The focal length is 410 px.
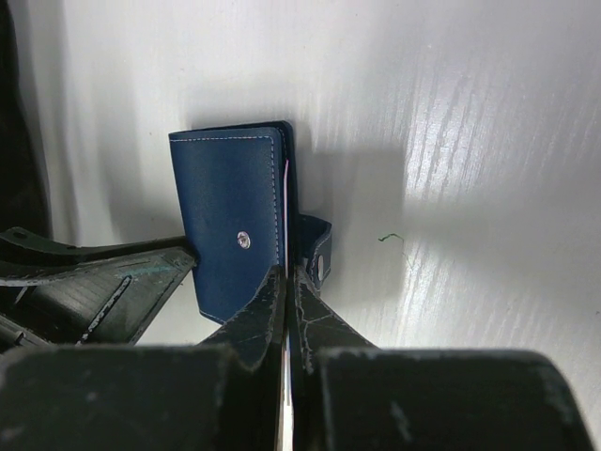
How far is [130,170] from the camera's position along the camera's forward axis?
266 millimetres

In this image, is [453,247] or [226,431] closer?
[226,431]

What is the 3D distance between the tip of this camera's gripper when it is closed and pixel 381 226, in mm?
45

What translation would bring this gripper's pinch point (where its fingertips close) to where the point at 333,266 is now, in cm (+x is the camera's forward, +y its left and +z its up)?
(3.8, -2.0, -0.1)

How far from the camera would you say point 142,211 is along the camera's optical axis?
27.1cm

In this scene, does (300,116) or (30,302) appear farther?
(30,302)

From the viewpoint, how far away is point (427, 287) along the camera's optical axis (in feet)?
0.531

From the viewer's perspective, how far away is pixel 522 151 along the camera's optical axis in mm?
130

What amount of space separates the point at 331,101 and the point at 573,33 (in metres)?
0.082

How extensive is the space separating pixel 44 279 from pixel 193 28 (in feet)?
0.485

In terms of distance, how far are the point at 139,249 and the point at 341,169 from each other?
13.0 cm

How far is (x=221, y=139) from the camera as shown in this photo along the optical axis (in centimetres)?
18.3

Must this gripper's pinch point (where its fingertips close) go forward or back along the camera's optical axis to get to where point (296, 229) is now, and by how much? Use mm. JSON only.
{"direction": "forward", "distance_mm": 32}

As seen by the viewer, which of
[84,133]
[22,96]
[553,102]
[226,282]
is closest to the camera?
[553,102]

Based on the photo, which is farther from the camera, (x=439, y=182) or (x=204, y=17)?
(x=204, y=17)

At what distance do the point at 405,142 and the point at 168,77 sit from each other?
0.140 metres

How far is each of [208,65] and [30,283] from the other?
0.142m

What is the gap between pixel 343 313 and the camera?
0.191 meters

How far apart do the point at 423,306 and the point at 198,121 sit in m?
0.146

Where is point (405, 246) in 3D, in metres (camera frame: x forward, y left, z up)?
(0.163, -0.042, -0.008)

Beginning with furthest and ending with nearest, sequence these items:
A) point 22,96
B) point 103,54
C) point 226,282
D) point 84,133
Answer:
1. point 22,96
2. point 84,133
3. point 103,54
4. point 226,282

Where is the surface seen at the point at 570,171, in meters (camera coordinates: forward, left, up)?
(0.124, -0.082, 0.016)

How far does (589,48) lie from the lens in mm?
114

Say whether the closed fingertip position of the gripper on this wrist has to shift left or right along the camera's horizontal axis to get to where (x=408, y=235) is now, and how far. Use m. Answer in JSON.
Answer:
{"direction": "right", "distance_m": 0.048}

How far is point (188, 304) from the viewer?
0.267 metres

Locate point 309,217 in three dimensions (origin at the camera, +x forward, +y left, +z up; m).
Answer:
(0.185, -0.004, 0.004)

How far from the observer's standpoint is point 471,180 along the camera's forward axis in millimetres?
141
